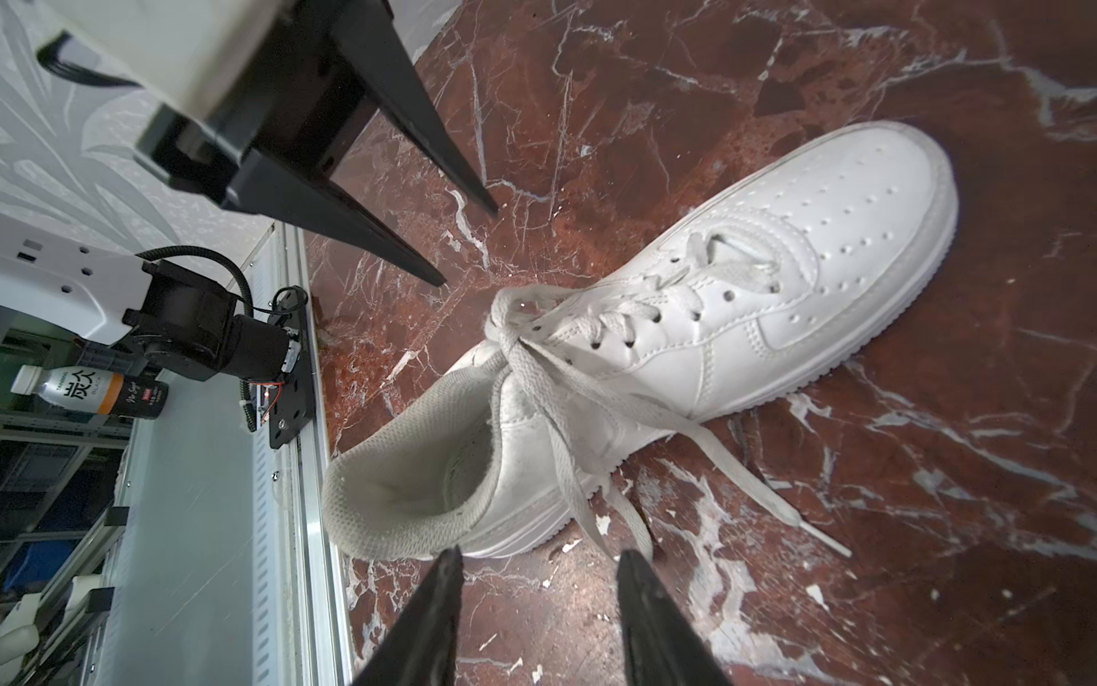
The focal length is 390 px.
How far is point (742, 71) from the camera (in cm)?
24.6
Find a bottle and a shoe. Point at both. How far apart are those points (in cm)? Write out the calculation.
Bottle: pixel (85, 389), depth ~ 61.1 cm
Shoe: pixel (797, 263), depth ~ 13.4 cm
Offset across the image ~ 80.8 cm
Depth offset = 61.1 - 13.4 = 47.7 cm
Distance = sqrt(offset across the image**2 + depth offset**2) = sqrt(80.8**2 + 47.7**2) = 93.8 cm
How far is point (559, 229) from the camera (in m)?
0.294
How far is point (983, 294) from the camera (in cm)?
15.6
